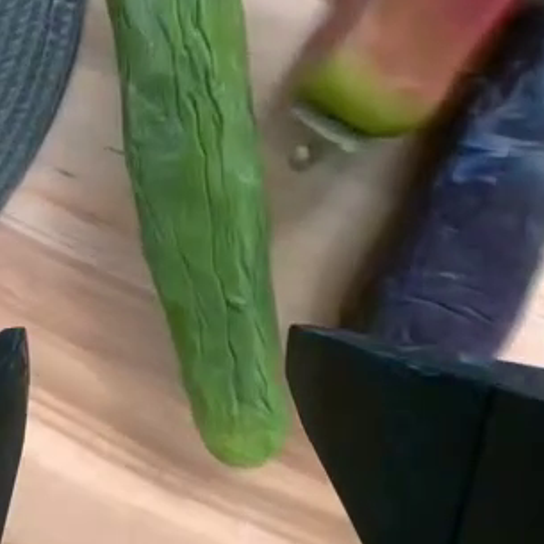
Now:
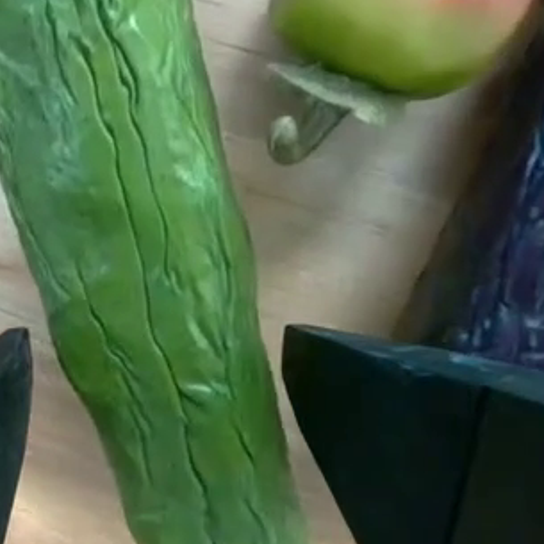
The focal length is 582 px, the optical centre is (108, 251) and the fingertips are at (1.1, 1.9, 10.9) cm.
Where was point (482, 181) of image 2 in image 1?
[413, 188]
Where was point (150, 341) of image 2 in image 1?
[212, 271]
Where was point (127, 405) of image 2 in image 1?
[194, 309]
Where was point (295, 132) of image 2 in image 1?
[306, 155]
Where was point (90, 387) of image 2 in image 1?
[172, 298]
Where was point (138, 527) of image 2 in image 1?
[190, 384]
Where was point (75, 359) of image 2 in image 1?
[165, 280]
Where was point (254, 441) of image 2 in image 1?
[266, 333]
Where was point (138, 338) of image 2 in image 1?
[205, 269]
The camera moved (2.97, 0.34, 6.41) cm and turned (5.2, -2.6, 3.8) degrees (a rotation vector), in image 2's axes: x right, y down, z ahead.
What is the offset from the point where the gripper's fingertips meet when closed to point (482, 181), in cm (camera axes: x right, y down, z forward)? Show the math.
In image 1: (413, 188)
Lens distortion: small
Without the rotation = (413, 188) rotated by (-5.2, 2.6, -3.8) degrees = (442, 219)
Parallax in x = 442 − 482 = -40 px
Pixels from centre = 442 − 108 = 334 px
Depth = (focal length × move right − pixels from centre × move ahead) ÷ parallax = (582 × 2.97 − 334 × 6.41) ÷ (-40) = (1728.54 − 2140.94) ÷ (-40) = -412.4 ÷ (-40) = 10.3 cm
Right of the camera = (x − centre x) × depth ÷ focal length = (482 − 108) × 10.3 ÷ 582 = 6.6 cm
Down from the camera = (y − centre y) × depth ÷ focal length = (181 − 251) × 10.3 ÷ 582 = -1.2 cm
Offset = (right, down, depth) − fingertips = (6.6, -1.2, 10.3) − (1.1, 1.9, 10.9) = (5.5, -3.1, -0.6) cm
Is that point where the fingertips would close? no
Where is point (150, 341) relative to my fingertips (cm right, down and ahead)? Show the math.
In image 1: (212, 271)
Lens distortion: small
Without the rotation = (212, 271) rotated by (-5.2, 2.6, -3.8) degrees = (243, 317)
Parallax in x = 243 − 150 = 93 px
Pixels from centre = 243 − 108 = 135 px
Depth = (focal length × move right − pixels from centre × move ahead) ÷ parallax = (582 × 2.97 − 135 × 6.41) ÷ 93 = (1728.54 − 865.35) ÷ 93 = 863.19 ÷ 93 = 9.3 cm
Right of the camera = (x − centre x) × depth ÷ focal length = (150 − 108) × 9.3 ÷ 582 = 0.7 cm
Down from the camera = (y − centre y) × depth ÷ focal length = (341 − 251) × 9.3 ÷ 582 = 1.4 cm
Offset = (right, down, depth) − fingertips = (0.7, 1.4, 9.3) − (1.1, 1.9, 10.9) = (-0.4, -0.5, -1.6) cm
Is that point where the fingertips would close? yes
